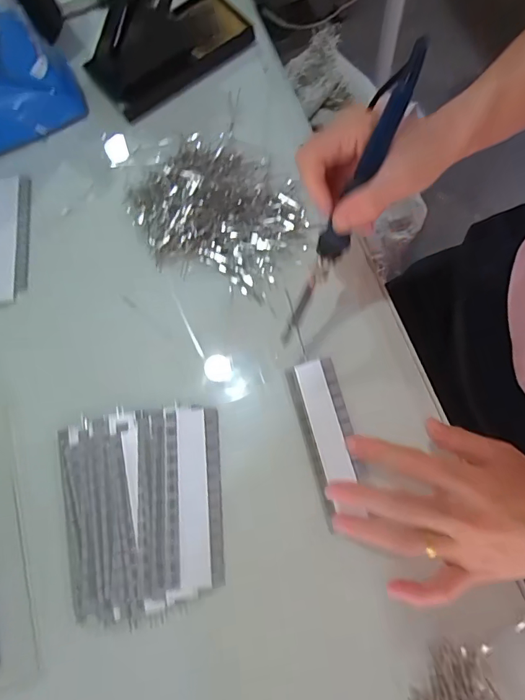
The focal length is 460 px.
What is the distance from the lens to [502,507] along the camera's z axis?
277 millimetres

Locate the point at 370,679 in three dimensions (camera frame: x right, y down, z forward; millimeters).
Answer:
(76, 224, 320)

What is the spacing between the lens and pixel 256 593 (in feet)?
1.164

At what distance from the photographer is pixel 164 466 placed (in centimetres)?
36.2

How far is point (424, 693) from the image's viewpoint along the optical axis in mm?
309

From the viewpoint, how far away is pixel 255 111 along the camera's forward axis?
0.451 m

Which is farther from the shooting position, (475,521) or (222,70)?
(222,70)

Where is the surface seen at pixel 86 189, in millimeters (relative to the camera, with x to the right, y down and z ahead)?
(-161, -150, 435)

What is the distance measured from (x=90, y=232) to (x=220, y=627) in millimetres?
340

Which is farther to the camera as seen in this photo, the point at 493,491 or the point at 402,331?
the point at 402,331

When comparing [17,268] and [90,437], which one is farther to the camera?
[17,268]

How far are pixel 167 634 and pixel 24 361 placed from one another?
24.1 cm

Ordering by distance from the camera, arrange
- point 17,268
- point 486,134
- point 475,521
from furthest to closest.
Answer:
point 17,268 → point 486,134 → point 475,521

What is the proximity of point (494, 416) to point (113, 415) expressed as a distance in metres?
0.366

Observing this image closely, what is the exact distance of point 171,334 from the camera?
39.7 cm

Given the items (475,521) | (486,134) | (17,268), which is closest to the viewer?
(475,521)

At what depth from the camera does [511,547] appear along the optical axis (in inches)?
10.70

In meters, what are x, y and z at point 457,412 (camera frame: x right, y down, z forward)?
(0.210, 0.067, 0.481)

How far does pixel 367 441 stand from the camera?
1.008 ft

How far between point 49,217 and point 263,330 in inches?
8.85

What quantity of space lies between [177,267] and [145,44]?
225mm

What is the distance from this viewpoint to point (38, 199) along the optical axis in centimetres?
44.0

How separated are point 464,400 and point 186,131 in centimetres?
39.6
